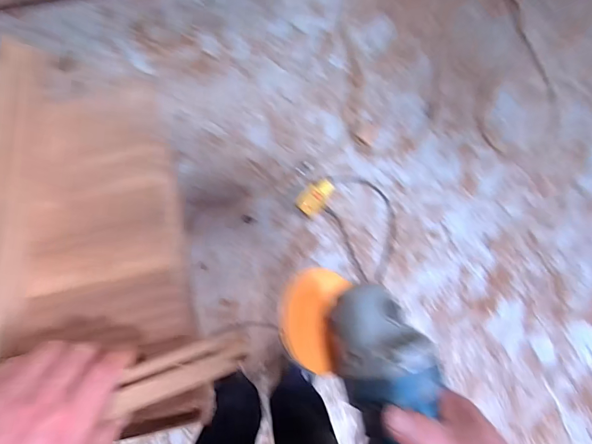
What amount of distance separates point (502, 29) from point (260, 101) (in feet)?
2.606

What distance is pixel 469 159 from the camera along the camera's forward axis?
1.183 meters

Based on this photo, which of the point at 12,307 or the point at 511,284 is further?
the point at 511,284

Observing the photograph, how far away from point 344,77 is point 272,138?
30.6cm

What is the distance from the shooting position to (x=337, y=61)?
1187 mm

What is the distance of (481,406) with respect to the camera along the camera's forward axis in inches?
43.97

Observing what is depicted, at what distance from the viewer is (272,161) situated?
3.779ft

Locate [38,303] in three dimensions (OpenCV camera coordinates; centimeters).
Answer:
(-21.6, 6.8, 31.3)

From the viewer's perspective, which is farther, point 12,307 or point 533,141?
point 533,141

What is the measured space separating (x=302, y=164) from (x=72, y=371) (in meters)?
0.950

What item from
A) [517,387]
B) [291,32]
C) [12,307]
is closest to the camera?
[12,307]

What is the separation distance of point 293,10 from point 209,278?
929 mm

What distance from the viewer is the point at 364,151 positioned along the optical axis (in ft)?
3.862

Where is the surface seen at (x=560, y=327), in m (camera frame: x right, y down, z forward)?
(0.814, 0.324, 1.146)

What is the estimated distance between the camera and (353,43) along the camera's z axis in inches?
46.25

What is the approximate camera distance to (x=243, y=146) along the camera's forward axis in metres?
1.157

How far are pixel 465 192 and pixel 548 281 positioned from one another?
370 mm

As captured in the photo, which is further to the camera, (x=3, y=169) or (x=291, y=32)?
(x=291, y=32)

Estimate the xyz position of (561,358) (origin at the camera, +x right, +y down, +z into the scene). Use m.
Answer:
(0.813, 0.418, 1.140)

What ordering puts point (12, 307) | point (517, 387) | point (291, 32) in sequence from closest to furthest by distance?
point (12, 307)
point (517, 387)
point (291, 32)

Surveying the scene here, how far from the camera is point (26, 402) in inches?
9.47

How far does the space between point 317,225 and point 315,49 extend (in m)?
0.562

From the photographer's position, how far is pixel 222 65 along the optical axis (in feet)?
3.841
